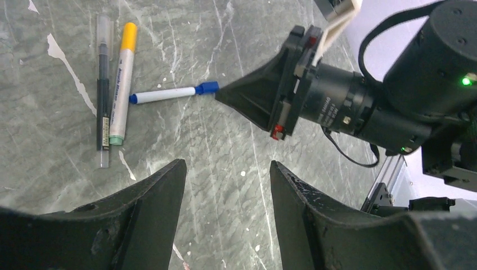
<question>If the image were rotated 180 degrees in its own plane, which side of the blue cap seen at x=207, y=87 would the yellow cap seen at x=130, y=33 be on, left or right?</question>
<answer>Right</answer>
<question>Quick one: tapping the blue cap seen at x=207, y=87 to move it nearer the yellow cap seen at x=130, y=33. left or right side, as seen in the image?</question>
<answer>Right</answer>
